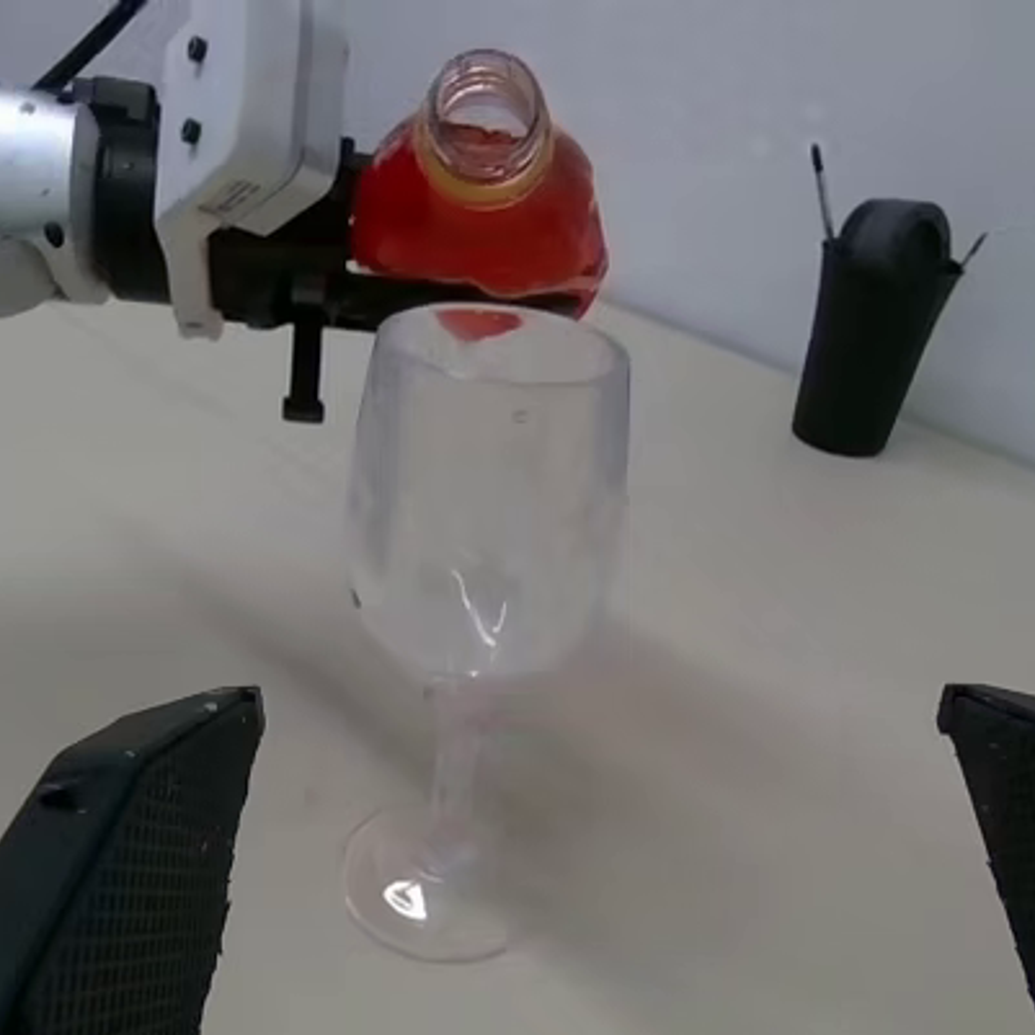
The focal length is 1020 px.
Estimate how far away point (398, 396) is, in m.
0.227
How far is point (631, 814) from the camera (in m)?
0.360
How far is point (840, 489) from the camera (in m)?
0.593
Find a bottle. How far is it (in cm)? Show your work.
Position in the image: (473, 194)
Endpoints: (470, 283), (517, 61)
Span in the image = √((517 − 470)² + (283 − 61)²) = 227 px
Real span ≈ 5.4 cm
Depth = focal length × real span / span in the image = 1020 × 5.4 / 227 = 24.3 cm
